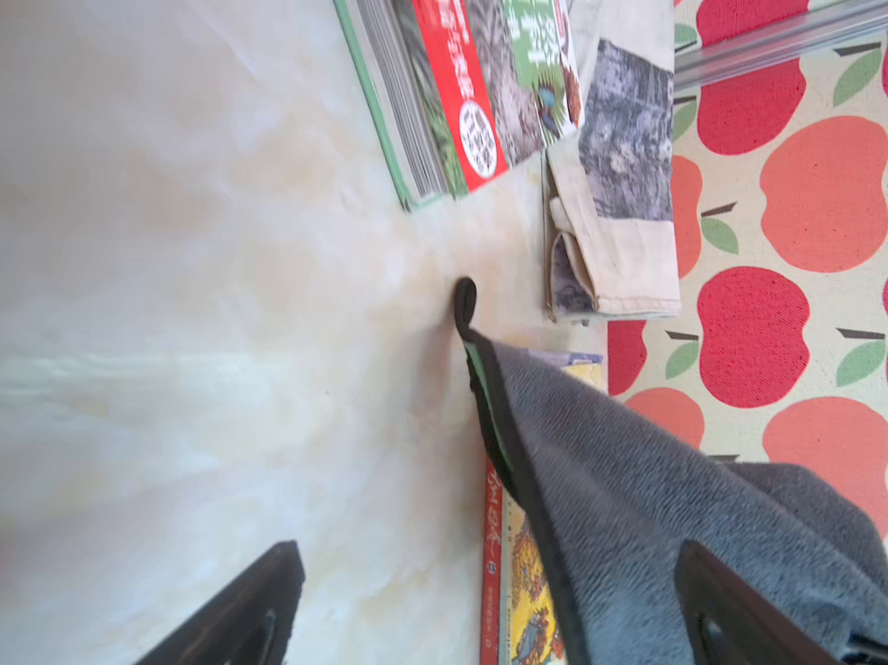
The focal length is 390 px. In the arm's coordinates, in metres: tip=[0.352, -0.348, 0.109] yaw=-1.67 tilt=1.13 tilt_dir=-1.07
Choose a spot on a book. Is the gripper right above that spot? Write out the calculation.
Book: pixel (466, 68)
Going straight down, the gripper lands at: (269, 494)
Offset right in the image ≈ 0.078 m
Offset up in the image ≈ 0.191 m
Image right, in the arm's axes = (cos(yaw), sin(yaw)) = (cos(-1.67), sin(-1.67)) = (-0.099, -0.995)
Image up, in the arm's axes = (-sin(yaw), cos(yaw)) = (0.995, -0.099)
Move = offset right · image right + offset up · image up = 0.078 · (-0.099, -0.995) + 0.191 · (0.995, -0.099) = (0.182, -0.097) m
New position = tip + move = (0.352, -0.348) + (0.182, -0.097) = (0.534, -0.445) m
Distance to move = √(0.182² + (-0.097)²) = 0.206 m
Lined up (within 0.02 m)? 0.206 ≥ 0.02, so no
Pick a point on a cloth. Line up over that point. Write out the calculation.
Cloth: pixel (785, 528)
Going straight down, the gripper lands at: (269, 494)
Offset right in the image ≈ 0.110 m
Offset up in the image ≈ -0.017 m
Image right, in the arm's axes = (cos(yaw), sin(yaw)) = (cos(-1.67), sin(-1.67)) = (-0.099, -0.995)
Image up, in the arm's axes = (-sin(yaw), cos(yaw)) = (0.995, -0.099)
Move = offset right · image right + offset up · image up = 0.110 · (-0.099, -0.995) + (-0.017) · (0.995, -0.099) = (-0.028, -0.108) m
New position = tip + move = (0.352, -0.348) + (-0.028, -0.108) = (0.324, -0.456) m
Distance to move = √((-0.028)² + (-0.108)²) = 0.112 m
Lined up before the move (within 0.02 m)? 0.112 ≥ 0.02, so no
